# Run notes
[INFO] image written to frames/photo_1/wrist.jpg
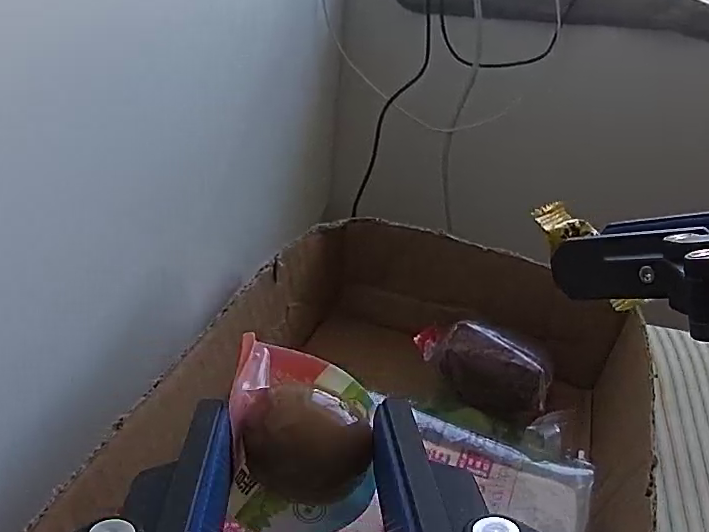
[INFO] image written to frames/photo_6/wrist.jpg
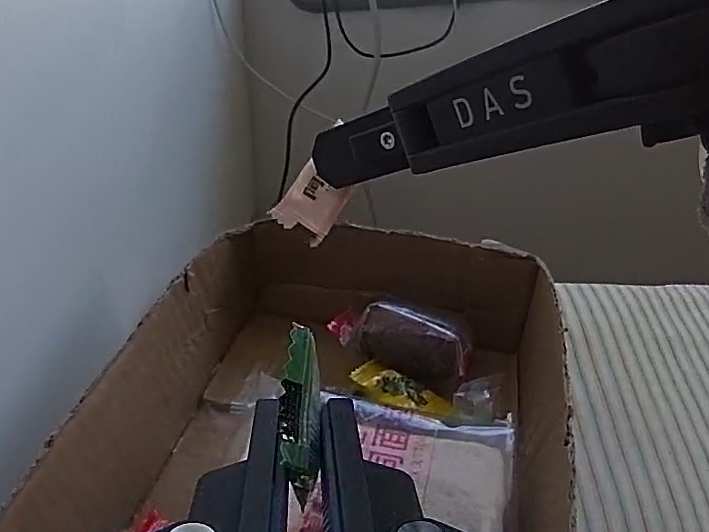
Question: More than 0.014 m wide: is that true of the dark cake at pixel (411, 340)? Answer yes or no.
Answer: Yes.

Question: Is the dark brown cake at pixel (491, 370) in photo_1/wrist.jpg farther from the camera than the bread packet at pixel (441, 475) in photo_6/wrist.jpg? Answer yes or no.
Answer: Yes.

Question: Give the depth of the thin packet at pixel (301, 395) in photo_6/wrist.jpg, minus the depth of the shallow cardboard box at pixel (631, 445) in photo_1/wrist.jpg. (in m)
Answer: -0.088 m.

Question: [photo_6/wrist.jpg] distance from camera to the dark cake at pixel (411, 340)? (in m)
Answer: 0.285 m.

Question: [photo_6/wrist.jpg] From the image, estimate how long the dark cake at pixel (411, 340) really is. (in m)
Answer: 0.055 m.

